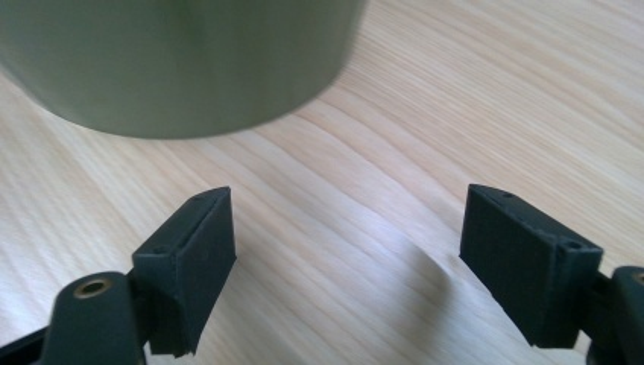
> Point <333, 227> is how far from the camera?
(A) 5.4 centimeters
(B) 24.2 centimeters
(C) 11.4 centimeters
C
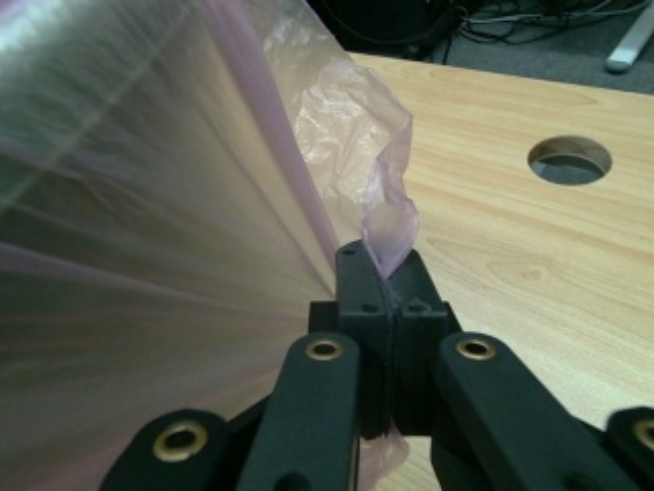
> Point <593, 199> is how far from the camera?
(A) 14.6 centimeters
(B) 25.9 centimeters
B
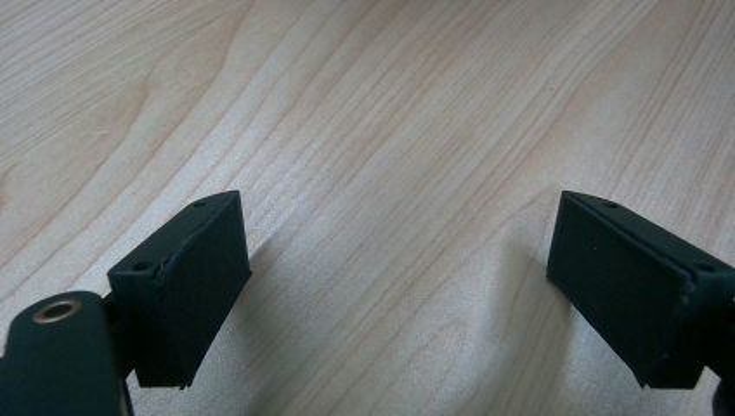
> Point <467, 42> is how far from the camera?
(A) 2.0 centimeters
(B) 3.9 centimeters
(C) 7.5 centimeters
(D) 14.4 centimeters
D
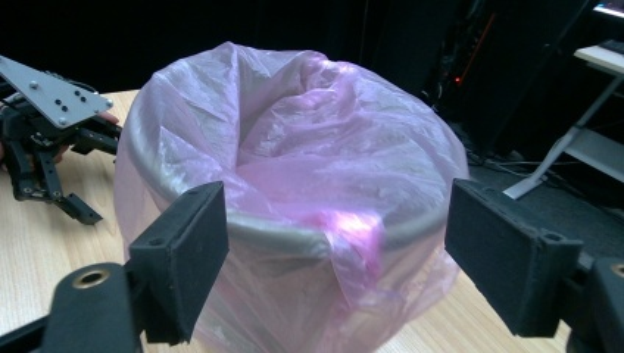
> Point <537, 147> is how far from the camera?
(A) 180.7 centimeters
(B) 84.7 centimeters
A
